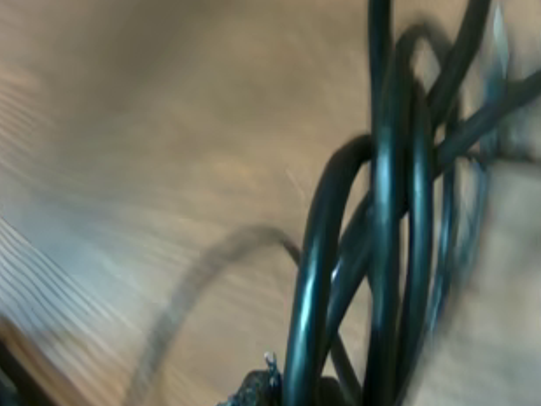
- Between point x=111, y=282 and point x=65, y=11, how much farther out is the latter?
- Approx. 3.3 in.
- How far does point x=105, y=347 lie from the point of view of this shot?
- Approx. 14.8 in.
- is point x=508, y=280 more distant from the lens than point x=112, y=14
Write 1 for yes and 0 for no.
- 0
- the depth at point x=130, y=308?
- Approx. 14.3 in.
- What's the distance from my viewpoint to point x=510, y=251?
- Approx. 8.7 in.
